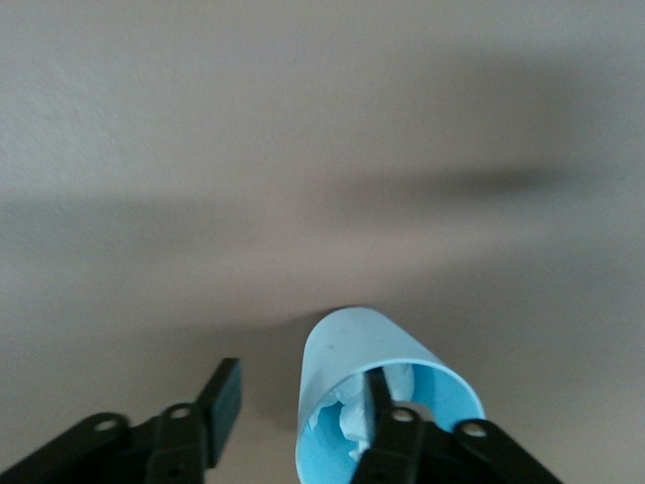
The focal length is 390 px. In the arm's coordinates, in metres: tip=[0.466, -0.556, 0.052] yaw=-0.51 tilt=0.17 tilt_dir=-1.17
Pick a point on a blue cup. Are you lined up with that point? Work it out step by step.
Blue cup: pixel (355, 340)
Going straight down, the gripper lands at: (301, 394)
Gap right in the image ≈ 0.025 m
Gap up in the image ≈ 0.019 m
Image right, in the arm's axes = (cos(yaw), sin(yaw)) = (cos(-0.51), sin(-0.51)) = (0.873, -0.488)
Image up, in the arm's axes = (-sin(yaw), cos(yaw)) = (0.488, 0.873)
Move = gap right × image right + gap up × image up = 0.025 × (0.873, -0.488) + 0.019 × (0.488, 0.873) = (0.031, 0.004) m
Target = tip + move = (0.466, -0.556) + (0.031, 0.004) = (0.497, -0.552) m
Distance to move = √(0.031² + 0.004²) = 0.031 m
Lined up (within 0.02 m)? 0.031 ≥ 0.02, so no
